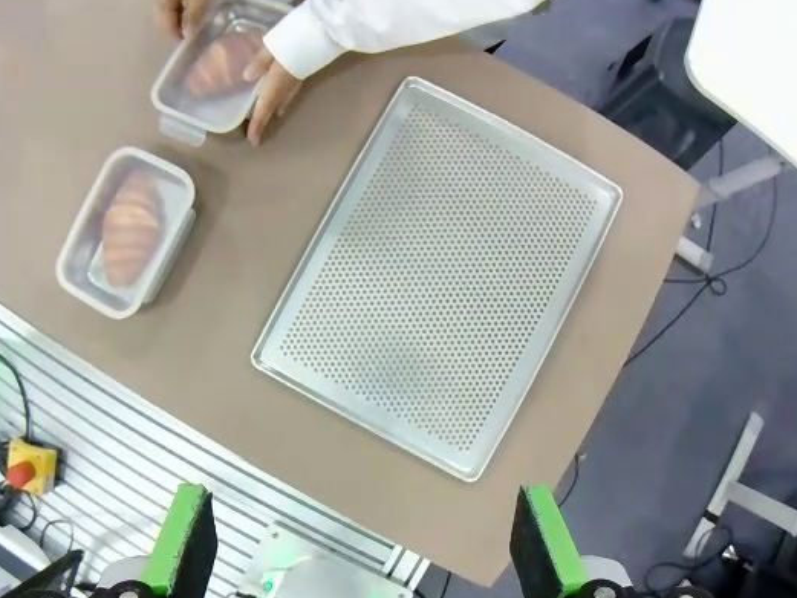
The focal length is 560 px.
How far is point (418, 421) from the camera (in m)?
0.647
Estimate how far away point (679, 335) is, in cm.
147.4
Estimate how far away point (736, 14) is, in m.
0.613
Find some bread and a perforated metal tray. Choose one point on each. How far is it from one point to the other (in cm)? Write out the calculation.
Bread: at (216, 72), depth ≈ 64.1 cm
Perforated metal tray: at (424, 306), depth ≈ 64.5 cm
Offset across the image ≈ 40.3 cm
Depth offset = 64.5 - 64.1 = 0.4 cm
Distance = √(offset across the image² + depth offset²) = √(40.3² + 0.4²) = 40.3 cm
